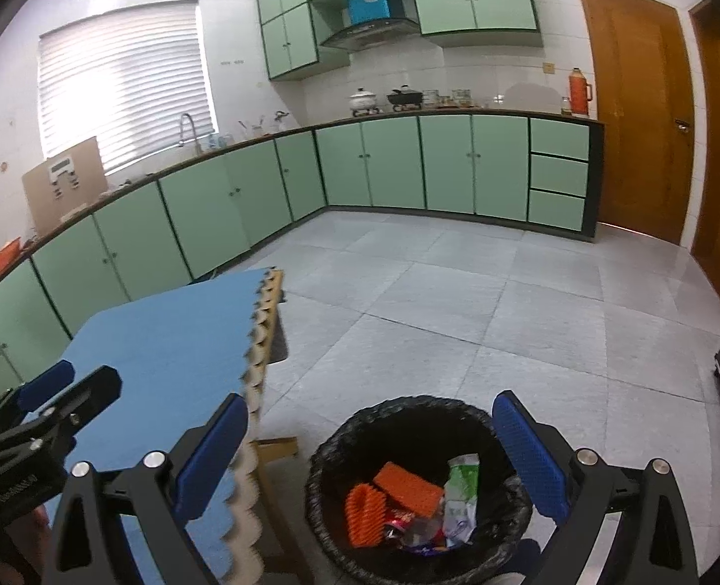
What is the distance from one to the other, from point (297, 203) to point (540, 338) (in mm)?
2008

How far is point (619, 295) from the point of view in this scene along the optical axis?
3.525 ft

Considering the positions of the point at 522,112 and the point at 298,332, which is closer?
the point at 298,332

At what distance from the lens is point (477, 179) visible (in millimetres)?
1798

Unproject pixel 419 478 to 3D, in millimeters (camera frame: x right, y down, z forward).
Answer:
(109, 345, 485)

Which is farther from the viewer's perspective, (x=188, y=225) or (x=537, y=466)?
(x=188, y=225)

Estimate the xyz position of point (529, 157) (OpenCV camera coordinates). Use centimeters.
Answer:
(101.6, -83.7, 151.3)

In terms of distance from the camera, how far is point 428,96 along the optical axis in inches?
69.34

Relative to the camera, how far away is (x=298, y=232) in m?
2.301

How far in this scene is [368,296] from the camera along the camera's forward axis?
1376 mm

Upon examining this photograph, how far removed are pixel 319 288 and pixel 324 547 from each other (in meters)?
1.270

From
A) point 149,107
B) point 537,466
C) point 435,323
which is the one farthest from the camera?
point 149,107

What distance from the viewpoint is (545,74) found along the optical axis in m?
1.500

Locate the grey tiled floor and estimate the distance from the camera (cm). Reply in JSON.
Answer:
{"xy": [494, 316], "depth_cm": 112.6}

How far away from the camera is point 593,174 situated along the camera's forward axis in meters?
1.312

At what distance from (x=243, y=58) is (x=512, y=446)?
10.364ft

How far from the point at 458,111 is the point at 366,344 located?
1551 mm

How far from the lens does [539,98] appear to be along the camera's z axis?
1.640 metres
